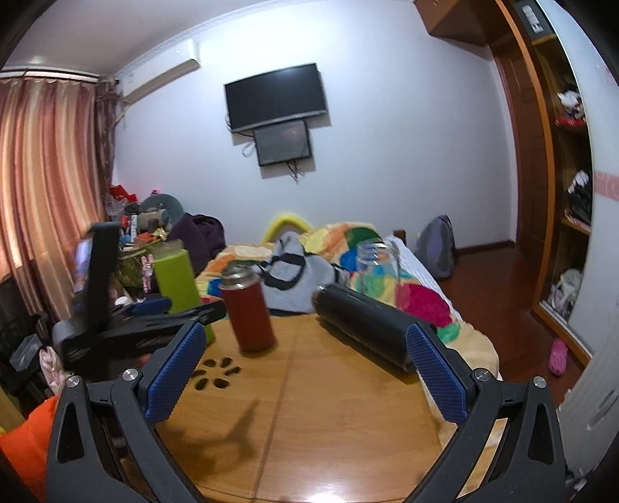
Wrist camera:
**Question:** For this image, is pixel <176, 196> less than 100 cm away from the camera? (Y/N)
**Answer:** N

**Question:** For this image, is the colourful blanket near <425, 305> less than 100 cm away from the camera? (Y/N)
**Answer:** Y

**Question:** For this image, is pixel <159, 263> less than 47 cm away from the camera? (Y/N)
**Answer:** Y

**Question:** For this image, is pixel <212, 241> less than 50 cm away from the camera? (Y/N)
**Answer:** N

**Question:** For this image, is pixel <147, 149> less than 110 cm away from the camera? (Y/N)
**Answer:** N

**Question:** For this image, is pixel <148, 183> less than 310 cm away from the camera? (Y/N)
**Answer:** Y

